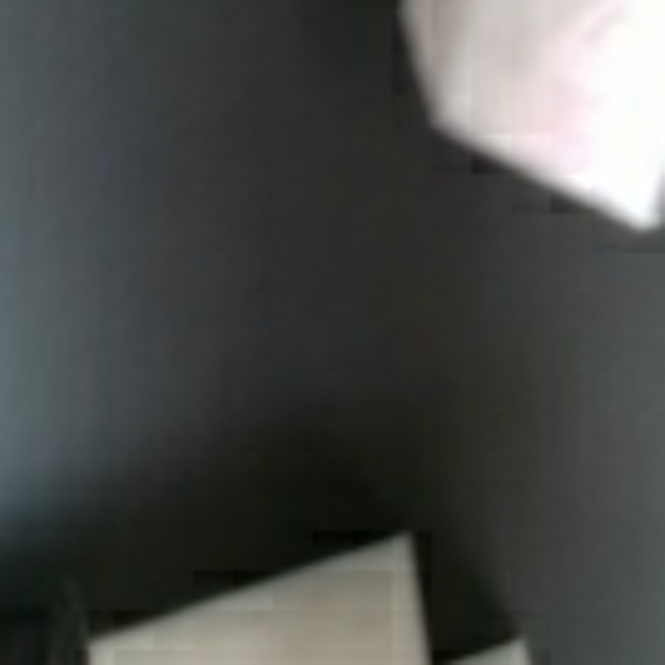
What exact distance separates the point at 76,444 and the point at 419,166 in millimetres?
62

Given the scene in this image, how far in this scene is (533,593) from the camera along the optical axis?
148 mm

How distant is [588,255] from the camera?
5.18 inches

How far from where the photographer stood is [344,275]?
0.129m

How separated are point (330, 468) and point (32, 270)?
0.171 ft

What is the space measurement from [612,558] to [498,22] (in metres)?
0.081

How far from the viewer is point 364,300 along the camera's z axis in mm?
130

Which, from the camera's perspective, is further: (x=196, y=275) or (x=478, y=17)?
(x=196, y=275)

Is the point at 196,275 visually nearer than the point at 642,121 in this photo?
No

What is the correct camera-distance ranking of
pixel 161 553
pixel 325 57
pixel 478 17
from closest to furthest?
pixel 478 17 < pixel 325 57 < pixel 161 553

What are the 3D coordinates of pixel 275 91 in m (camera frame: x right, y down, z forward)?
(-0.009, -0.021, 0.120)

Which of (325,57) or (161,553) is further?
(161,553)

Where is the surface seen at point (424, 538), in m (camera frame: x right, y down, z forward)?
(0.017, 0.021, 0.143)

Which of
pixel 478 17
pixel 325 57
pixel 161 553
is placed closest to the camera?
pixel 478 17

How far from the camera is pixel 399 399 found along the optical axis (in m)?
0.136

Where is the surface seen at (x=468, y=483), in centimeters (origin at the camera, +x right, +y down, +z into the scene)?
(2.5, 1.5, 14.1)

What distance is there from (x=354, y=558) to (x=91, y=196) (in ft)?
0.188

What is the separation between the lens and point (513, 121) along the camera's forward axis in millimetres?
91

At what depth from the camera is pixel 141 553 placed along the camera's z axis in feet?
0.456

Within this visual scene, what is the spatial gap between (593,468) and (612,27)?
65 mm

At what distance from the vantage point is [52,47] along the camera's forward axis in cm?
11.6

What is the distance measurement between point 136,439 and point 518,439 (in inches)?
2.61

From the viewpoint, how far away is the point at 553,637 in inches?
5.97
